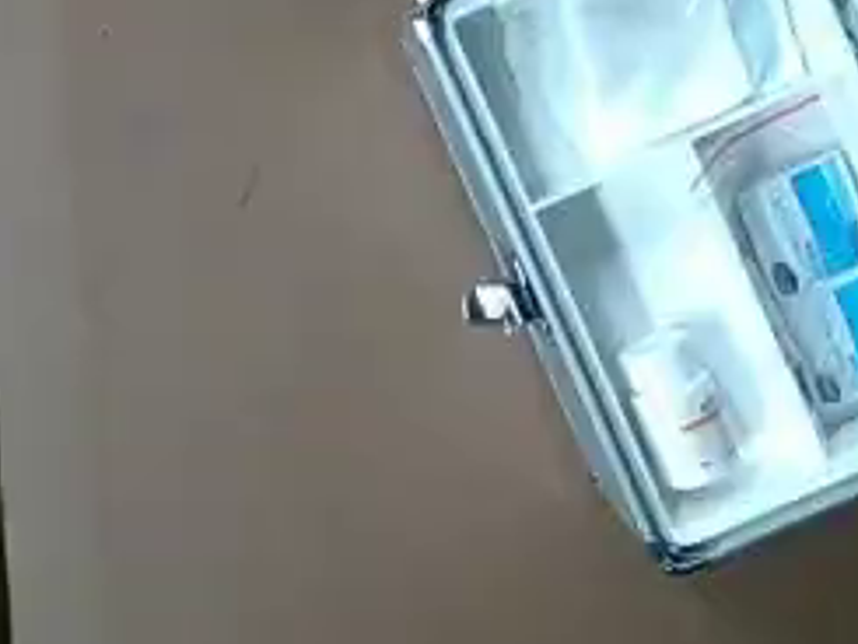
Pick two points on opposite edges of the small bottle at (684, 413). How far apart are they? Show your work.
True span ≈ 6.1 cm
Edge pixels: (649, 337), (716, 480)
Apparent span = √((716 - 649)² + (480 - 337)²) = 158 px
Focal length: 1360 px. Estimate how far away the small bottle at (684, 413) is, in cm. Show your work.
Distance from the camera = focal length × true span / apparent span = 1360 × 6.1 / 158 = 52.5 cm
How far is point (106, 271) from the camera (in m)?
0.643
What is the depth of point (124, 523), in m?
0.650
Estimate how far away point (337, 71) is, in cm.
63.5
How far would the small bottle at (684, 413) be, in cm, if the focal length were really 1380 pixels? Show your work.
Distance from the camera = focal length × true span / apparent span = 1380 × 6.1 / 158 = 53.3 cm
